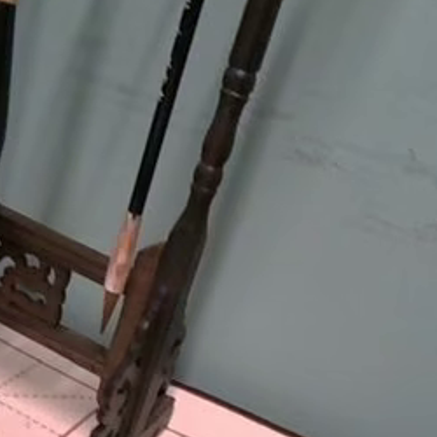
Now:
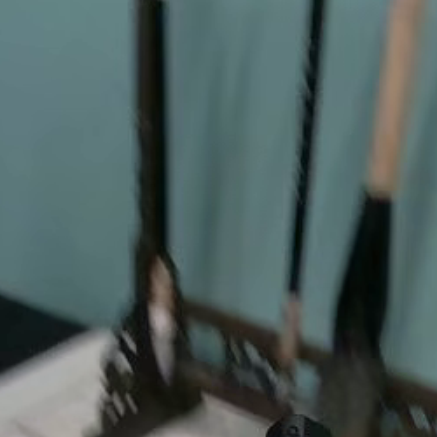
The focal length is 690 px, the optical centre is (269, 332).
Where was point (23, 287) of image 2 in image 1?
out of view
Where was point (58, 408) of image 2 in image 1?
out of view
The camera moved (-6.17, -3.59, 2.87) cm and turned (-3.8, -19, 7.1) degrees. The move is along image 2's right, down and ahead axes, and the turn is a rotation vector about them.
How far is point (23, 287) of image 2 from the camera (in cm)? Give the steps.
Match in image 1: out of view, so can't triangulate
Depth by eye: about 67.0 cm
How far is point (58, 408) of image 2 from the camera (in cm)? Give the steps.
Match in image 1: out of view, so can't triangulate
Depth by eye: about 48.9 cm
